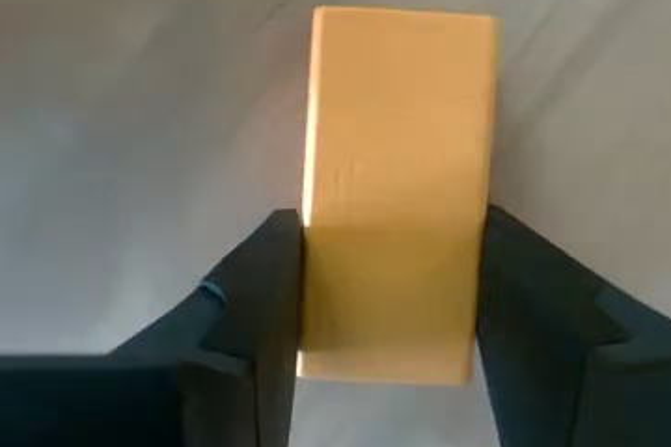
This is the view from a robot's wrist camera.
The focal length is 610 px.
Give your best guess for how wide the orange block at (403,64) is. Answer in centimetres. Just about 2.8 centimetres.
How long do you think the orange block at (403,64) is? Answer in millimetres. It's 56 millimetres long.
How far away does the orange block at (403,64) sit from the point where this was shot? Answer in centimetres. I'd say 9.2 centimetres.
